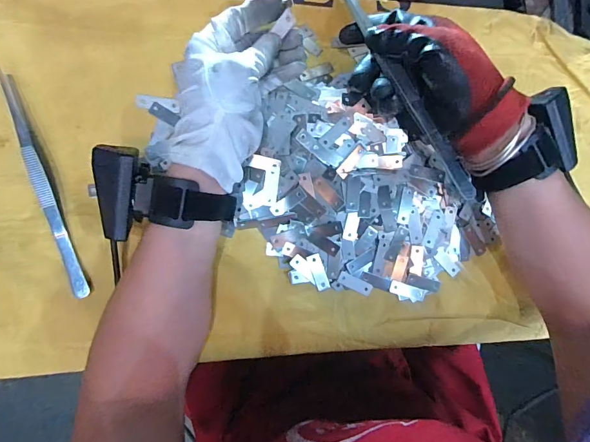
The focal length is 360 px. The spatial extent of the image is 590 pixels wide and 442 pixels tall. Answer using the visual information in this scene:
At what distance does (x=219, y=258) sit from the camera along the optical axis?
1.093ft

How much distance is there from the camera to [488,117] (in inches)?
10.91

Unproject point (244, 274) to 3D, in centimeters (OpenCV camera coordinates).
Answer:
(-4.5, 5.0, 33.5)

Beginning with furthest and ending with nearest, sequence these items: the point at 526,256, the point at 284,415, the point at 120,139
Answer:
1. the point at 284,415
2. the point at 120,139
3. the point at 526,256

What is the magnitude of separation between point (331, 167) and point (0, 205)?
0.916 feet

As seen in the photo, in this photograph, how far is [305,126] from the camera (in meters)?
0.33

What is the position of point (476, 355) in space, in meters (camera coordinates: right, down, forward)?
(0.234, 0.173, 0.445)

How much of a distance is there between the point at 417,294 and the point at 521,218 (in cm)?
11.6

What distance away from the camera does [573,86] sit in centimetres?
37.2

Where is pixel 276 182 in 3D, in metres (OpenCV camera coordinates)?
(-0.016, -0.035, 0.337)

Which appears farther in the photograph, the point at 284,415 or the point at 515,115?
the point at 284,415

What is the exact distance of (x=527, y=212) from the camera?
0.938ft

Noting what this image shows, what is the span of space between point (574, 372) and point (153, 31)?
1.537 ft

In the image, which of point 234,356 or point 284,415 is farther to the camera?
point 284,415

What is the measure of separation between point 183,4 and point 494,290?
40.5cm

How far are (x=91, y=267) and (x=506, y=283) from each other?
39.3cm

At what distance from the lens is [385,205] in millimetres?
339

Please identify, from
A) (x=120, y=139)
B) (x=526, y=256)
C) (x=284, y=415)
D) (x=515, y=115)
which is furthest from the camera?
(x=284, y=415)

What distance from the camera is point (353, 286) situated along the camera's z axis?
1.119 ft

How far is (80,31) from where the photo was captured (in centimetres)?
32.6

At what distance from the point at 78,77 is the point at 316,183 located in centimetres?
22.5

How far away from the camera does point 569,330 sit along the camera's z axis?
28.7 centimetres

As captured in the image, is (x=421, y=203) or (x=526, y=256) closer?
(x=526, y=256)
